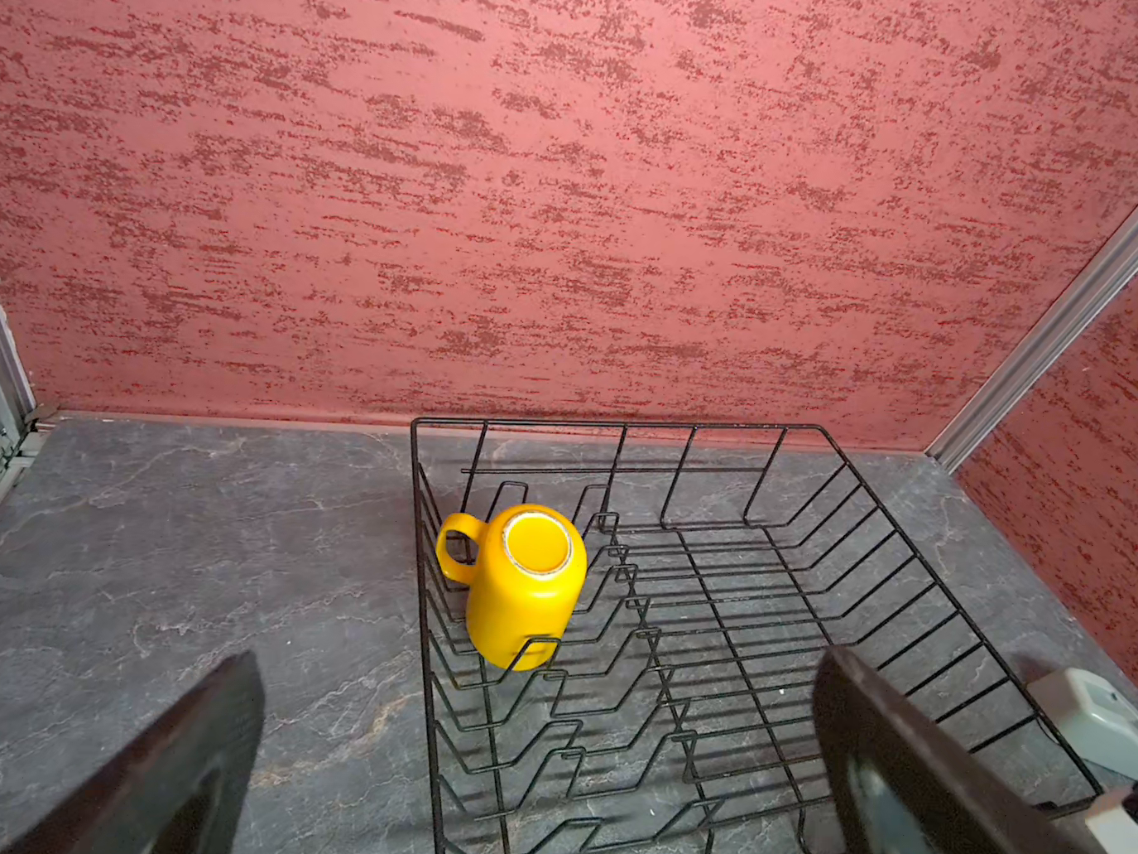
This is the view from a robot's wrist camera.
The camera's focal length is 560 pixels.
Is the yellow mug less than 0.04 m in width? Format: JSON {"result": false}
Toward the yellow mug in the image: is the dish rack seen at (534,740) moved up or down? Format: JSON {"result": "up"}
